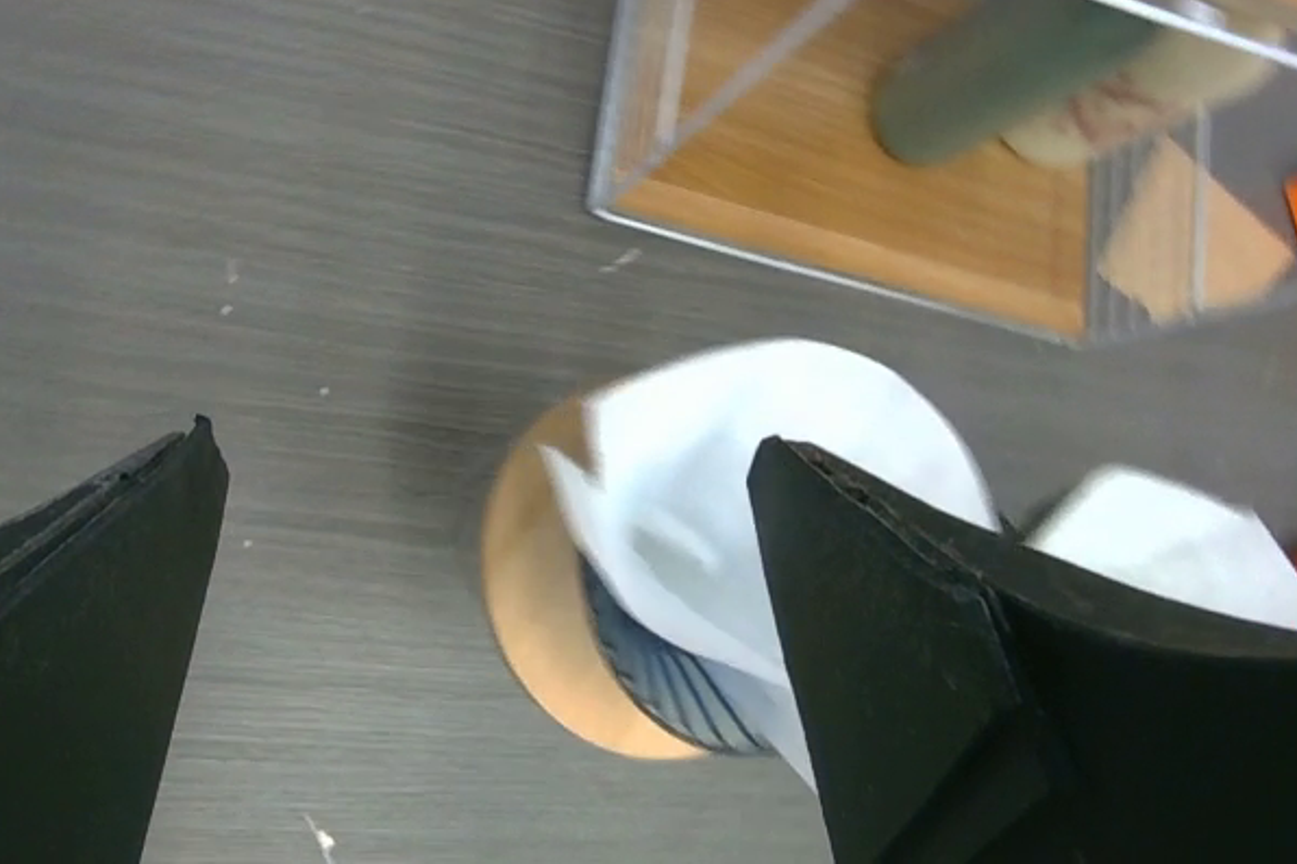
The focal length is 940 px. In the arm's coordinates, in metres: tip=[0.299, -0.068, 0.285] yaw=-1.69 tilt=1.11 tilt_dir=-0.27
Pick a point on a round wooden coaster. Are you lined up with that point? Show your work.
Round wooden coaster: at (547, 645)
Going straight down, the gripper lands at: (319, 517)
Error right in the image ≈ 0.054 m
Error up in the image ≈ -0.042 m
Image right, in the arm's axes = (cos(yaw), sin(yaw)) = (cos(-1.69), sin(-1.69)) = (-0.119, -0.993)
Image up, in the arm's axes = (-sin(yaw), cos(yaw)) = (0.993, -0.119)
Move = error right · image right + error up · image up = 0.054 · (-0.119, -0.993) + (-0.042) · (0.993, -0.119) = (-0.048, -0.049) m
Target = tip + move = (0.299, -0.068) + (-0.048, -0.049) = (0.251, -0.117) m
Distance to move = √((-0.048)² + (-0.049)²) = 0.069 m
Lined up (within 0.02 m)? 0.069 ≥ 0.02, so no
